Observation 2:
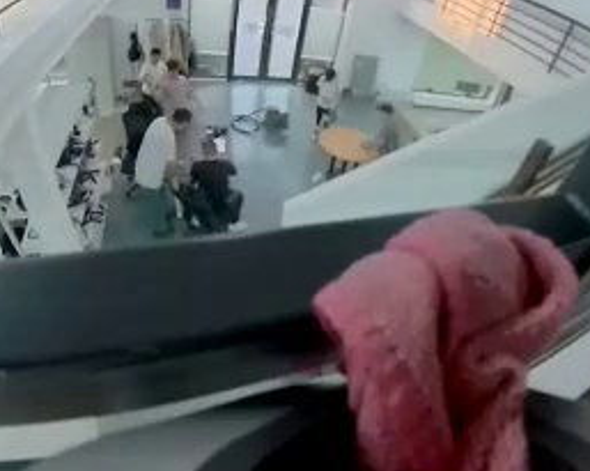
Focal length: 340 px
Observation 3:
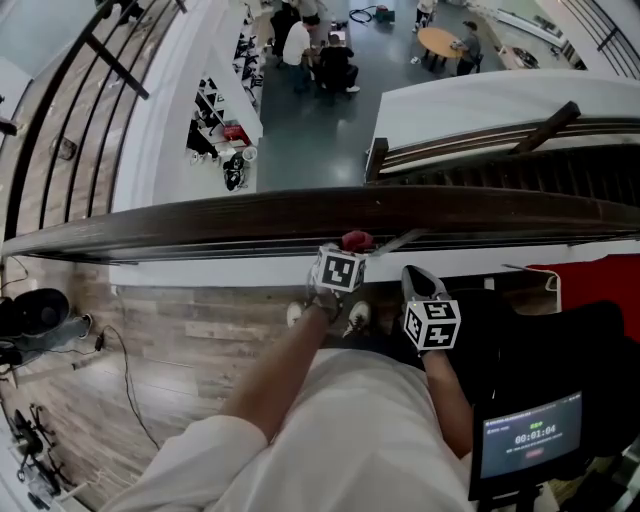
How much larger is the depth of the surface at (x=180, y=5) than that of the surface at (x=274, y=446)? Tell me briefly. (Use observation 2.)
Something like 6.0 m.
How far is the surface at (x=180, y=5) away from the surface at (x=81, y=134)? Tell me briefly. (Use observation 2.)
Close to 4.5 m.
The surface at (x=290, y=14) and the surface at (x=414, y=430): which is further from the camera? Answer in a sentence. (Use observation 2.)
It would be the surface at (x=290, y=14).
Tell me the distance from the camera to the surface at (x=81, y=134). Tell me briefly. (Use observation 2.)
Roughly 3.2 m.
